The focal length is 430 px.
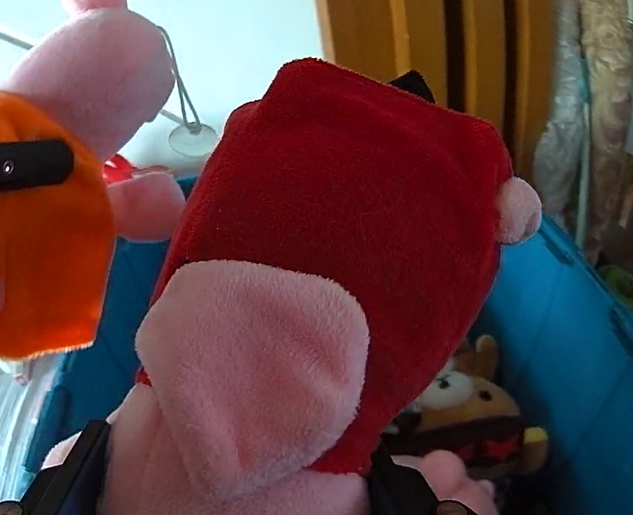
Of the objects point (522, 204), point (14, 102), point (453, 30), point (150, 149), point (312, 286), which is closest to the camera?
point (312, 286)

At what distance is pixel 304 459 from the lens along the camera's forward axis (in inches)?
3.06

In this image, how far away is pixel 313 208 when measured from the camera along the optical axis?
0.306 ft

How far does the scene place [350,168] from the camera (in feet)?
0.318

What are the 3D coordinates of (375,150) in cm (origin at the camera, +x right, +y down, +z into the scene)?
(1.5, -2.6, 9.9)

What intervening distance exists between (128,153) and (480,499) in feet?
2.616

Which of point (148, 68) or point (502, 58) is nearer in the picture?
point (148, 68)

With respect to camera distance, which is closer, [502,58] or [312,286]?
[312,286]

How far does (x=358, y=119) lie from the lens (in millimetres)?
102

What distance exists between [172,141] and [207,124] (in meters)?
0.076

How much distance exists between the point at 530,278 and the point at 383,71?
507mm

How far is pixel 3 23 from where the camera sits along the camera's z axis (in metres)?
0.536

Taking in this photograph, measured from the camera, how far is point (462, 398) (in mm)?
348

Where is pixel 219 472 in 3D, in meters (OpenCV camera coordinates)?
(-0.017, 0.040, 0.071)

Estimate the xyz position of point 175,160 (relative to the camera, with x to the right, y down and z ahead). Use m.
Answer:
(-0.271, -0.199, 0.798)

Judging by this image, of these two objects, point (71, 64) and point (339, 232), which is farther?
point (71, 64)

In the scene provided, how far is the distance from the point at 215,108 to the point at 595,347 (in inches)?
28.86

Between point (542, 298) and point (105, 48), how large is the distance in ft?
1.188

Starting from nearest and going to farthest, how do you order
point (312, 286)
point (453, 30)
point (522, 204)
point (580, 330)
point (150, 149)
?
point (312, 286) < point (522, 204) < point (580, 330) < point (453, 30) < point (150, 149)

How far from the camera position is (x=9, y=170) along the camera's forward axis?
0.373ft

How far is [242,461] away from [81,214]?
11.6cm

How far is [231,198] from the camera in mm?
94

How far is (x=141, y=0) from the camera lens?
618 millimetres
